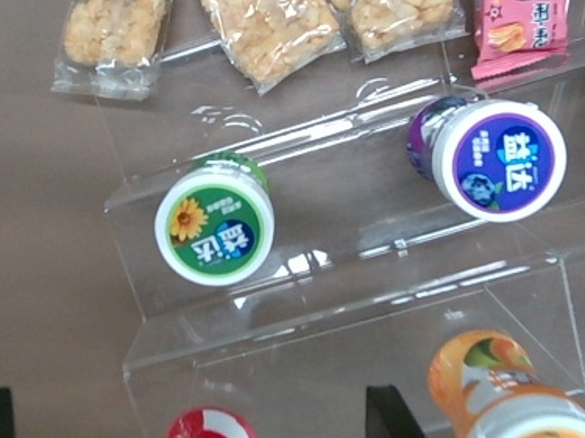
What does the arm have to do, in the gripper's frame, to bring its fingertips to the purple blue-lidded canister near (492, 153)? I need it in m. Roughly is fine. Answer in a sentence. -> Move the gripper 0.12 meters to the right, 0.05 meters up and 0.12 meters forward.
